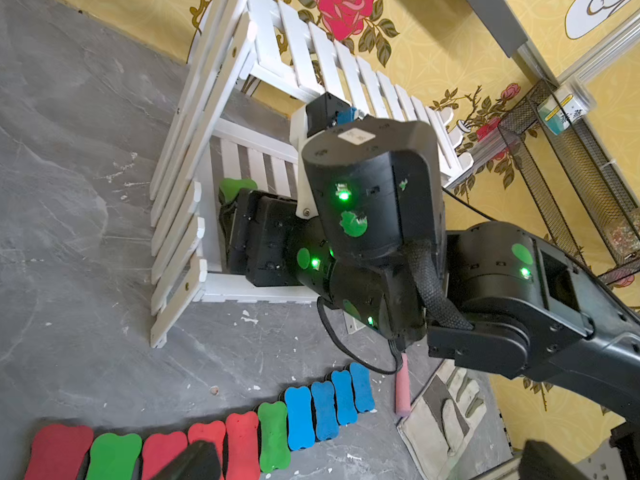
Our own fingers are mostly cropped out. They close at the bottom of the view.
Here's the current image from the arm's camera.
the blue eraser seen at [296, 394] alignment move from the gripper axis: Left: 9.0 cm / down: 23.7 cm
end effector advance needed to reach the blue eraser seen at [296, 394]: 25.4 cm
